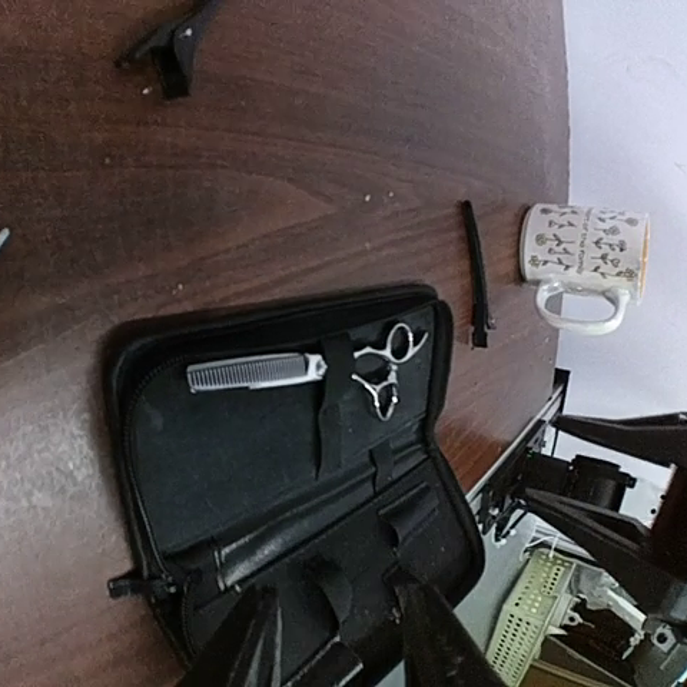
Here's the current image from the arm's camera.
Is it true that the thin black clip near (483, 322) is anywhere but the right half of the image?
no
Pulling the thin black clip toward the side edge of the photo it's farthest from: right or left?
left
